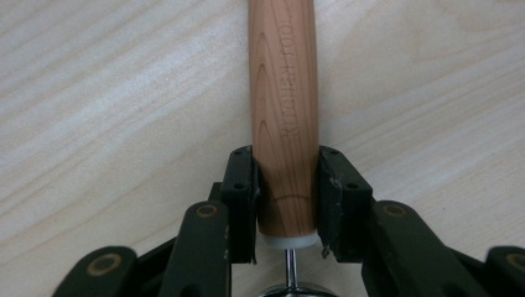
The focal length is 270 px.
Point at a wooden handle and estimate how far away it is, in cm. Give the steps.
Location: (282, 57)
Edge pixels: (252, 119), (317, 116)
Apparent span = sqrt((317 - 252)^2 + (119 - 116)^2) = 65 px
Real span ≈ 2.1 cm
Distance from the camera = focal length * real span / apparent span = 270 * 2.1 / 65 = 8.7 cm
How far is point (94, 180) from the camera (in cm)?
11.1
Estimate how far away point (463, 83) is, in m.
0.12
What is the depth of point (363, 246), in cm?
7.7
